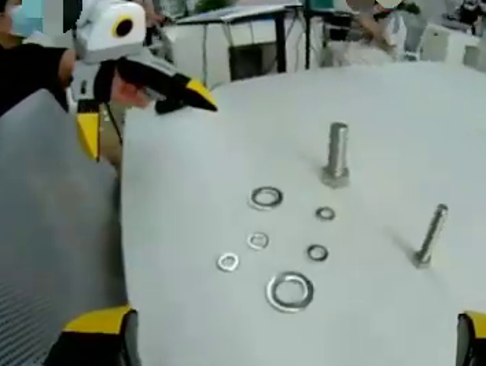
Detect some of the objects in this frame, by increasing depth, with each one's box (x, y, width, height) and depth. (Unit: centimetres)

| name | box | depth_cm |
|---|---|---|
| silver metal bolt | [413, 204, 36, 64] | 22.3 |
| silver metal washer | [266, 271, 48, 41] | 23.1 |
| silver metal washer | [217, 253, 22, 19] | 24.1 |
| silver metal washer | [306, 244, 23, 17] | 25.1 |
| silver metal washer | [247, 233, 22, 17] | 25.9 |
| silver metal washer | [250, 186, 33, 23] | 30.4 |
| silver metal bolt | [321, 122, 28, 67] | 31.1 |

